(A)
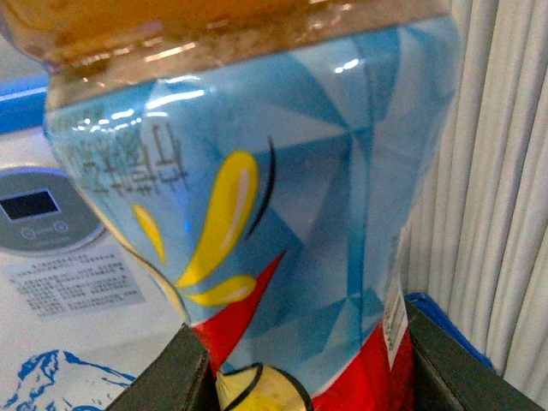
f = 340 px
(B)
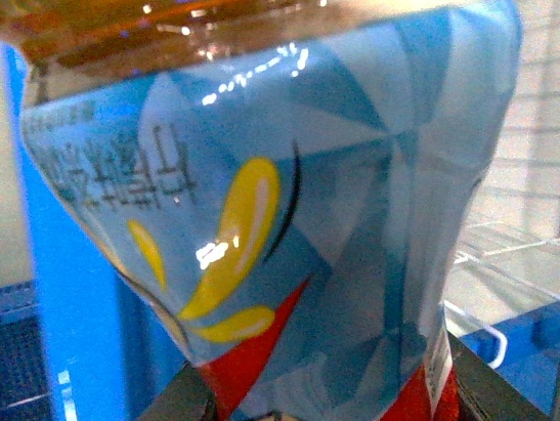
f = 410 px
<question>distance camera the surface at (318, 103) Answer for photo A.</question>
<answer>It's roughly 51mm from the lens.</answer>
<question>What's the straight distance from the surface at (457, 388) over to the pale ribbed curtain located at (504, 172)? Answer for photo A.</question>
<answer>Approximately 398mm.</answer>
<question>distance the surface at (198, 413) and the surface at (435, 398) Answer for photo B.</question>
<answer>Approximately 41mm.</answer>
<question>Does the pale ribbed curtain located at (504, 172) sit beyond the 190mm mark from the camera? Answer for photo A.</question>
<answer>yes</answer>
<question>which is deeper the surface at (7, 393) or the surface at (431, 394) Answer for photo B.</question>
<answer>The surface at (7, 393) is the more distant one.</answer>
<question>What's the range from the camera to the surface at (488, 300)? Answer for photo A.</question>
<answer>Roughly 479mm from the viewpoint.</answer>
